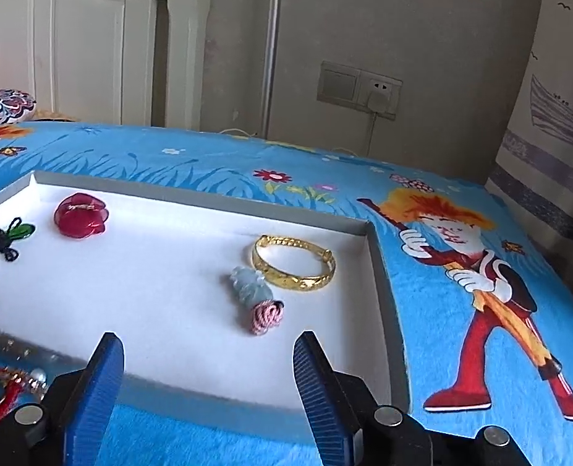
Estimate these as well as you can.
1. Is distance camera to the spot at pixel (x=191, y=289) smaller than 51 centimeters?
Yes
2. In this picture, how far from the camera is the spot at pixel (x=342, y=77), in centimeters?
77.5 centimeters
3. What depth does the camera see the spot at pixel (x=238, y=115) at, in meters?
0.861 meters
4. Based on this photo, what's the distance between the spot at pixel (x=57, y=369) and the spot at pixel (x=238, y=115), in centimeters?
79.3 centimeters
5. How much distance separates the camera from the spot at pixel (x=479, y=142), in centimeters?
76.7 centimeters
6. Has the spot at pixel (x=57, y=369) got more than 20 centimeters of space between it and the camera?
No
